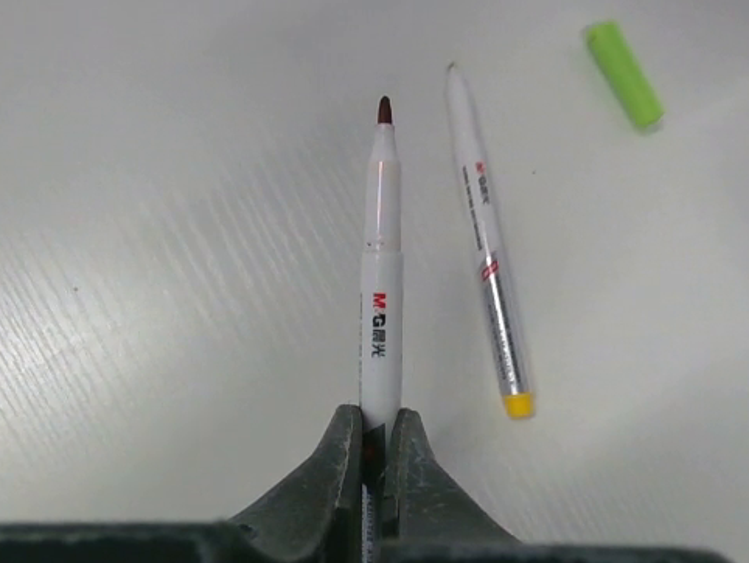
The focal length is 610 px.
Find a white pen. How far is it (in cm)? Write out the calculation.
Pixel: (468, 150)
Edges: (451, 64), (521, 416)
Apparent span = sqrt((521 - 451)^2 + (416 - 64)^2) = 359 px
Real span ≈ 13.2 cm
Distance from the camera = focal length * real span / apparent span = 610 * 13.2 / 359 = 22.4 cm
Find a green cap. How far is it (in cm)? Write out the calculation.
Pixel: (617, 61)
Edges: (596, 23), (652, 125)
Apparent span = sqrt((652 - 596)^2 + (125 - 23)^2) = 116 px
Real span ≈ 4.5 cm
Distance from the camera = focal length * real span / apparent span = 610 * 4.5 / 116 = 23.7 cm
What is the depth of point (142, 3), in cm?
21.1
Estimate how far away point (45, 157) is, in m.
0.20
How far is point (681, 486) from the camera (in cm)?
22.4
